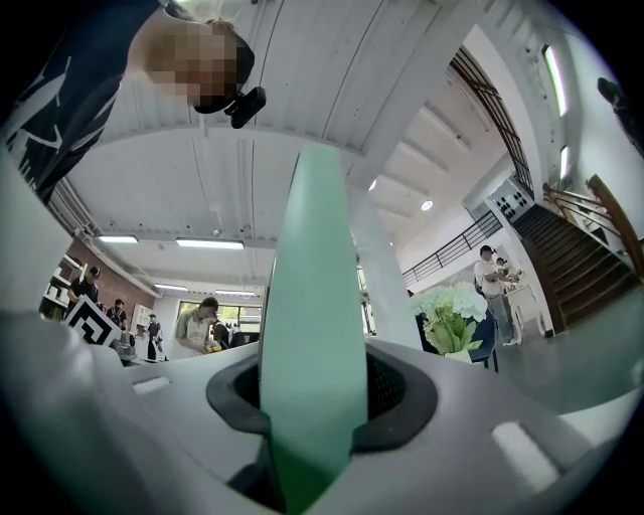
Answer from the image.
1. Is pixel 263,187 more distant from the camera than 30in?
yep
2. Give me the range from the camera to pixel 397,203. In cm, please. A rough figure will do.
604cm
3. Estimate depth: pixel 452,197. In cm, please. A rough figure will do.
520cm
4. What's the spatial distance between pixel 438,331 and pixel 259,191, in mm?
2286mm
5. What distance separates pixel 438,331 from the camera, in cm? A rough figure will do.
24cm
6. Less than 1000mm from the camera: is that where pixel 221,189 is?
nope
